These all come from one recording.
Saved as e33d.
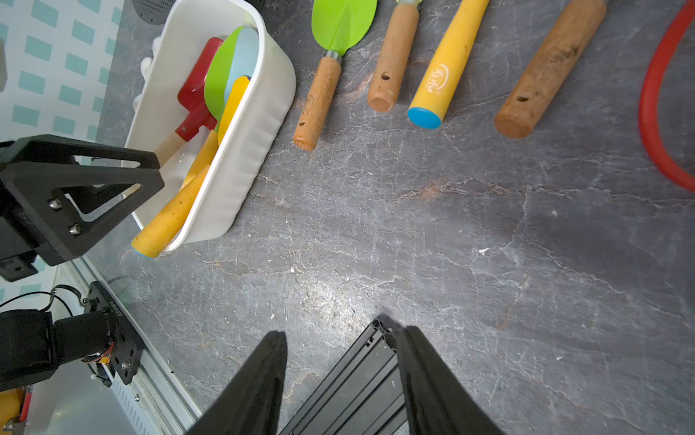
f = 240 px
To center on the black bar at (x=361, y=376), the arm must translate right.
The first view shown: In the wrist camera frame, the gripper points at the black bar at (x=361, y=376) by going down.
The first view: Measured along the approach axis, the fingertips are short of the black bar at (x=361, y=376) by 5.8 centimetres.
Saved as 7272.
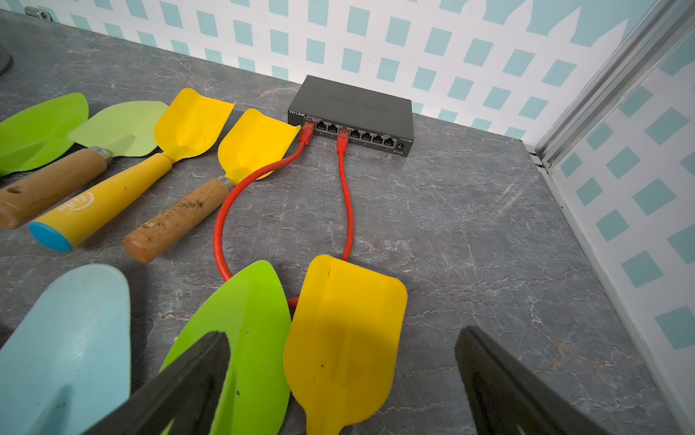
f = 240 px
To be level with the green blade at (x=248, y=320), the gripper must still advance 5.2 centimetres.
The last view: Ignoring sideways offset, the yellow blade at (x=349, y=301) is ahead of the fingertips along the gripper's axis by 7.0 centimetres.
